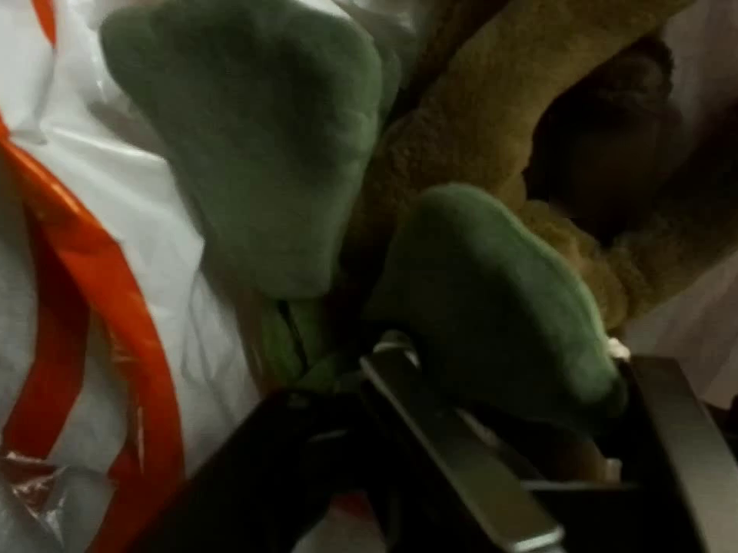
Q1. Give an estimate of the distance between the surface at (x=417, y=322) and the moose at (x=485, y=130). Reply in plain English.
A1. The distance separating the surface at (x=417, y=322) and the moose at (x=485, y=130) is roughly 1.9 in.

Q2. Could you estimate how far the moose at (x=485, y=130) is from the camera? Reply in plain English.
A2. In camera coordinates, the moose at (x=485, y=130) has a depth of 5.4 in.

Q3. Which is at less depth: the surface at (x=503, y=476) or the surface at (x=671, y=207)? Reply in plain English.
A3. When the surface at (x=503, y=476) and the surface at (x=671, y=207) are compared by distance to the camera, the closer is the surface at (x=503, y=476).

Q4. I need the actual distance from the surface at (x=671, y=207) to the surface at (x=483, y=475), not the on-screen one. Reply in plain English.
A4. The 3D distance between the surface at (x=671, y=207) and the surface at (x=483, y=475) comes to 4.1 in.

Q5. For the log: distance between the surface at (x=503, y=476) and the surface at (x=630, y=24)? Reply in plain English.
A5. The straight-line distance between the surface at (x=503, y=476) and the surface at (x=630, y=24) is 4.1 in.

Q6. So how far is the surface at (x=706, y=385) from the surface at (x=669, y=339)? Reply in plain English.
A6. The real-world distance between the surface at (x=706, y=385) and the surface at (x=669, y=339) is approximately 0.8 in.

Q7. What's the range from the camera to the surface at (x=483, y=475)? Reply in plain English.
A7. The surface at (x=483, y=475) appears at a camera distance of 3.4 in.

